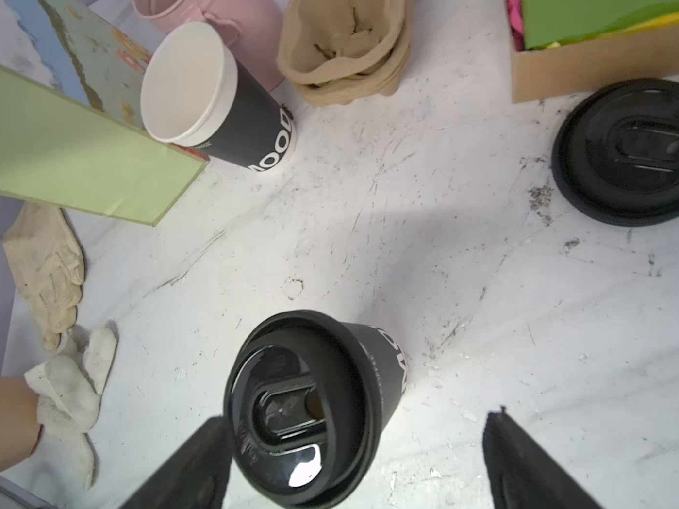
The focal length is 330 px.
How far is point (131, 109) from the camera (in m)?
0.314
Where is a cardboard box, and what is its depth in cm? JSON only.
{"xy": [574, 70], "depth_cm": 20.9}
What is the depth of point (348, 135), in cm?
30.6
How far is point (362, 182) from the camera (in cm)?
29.3
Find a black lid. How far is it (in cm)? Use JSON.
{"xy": [642, 147], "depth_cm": 19.7}
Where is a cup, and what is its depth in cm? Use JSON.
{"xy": [318, 376], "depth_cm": 14.5}
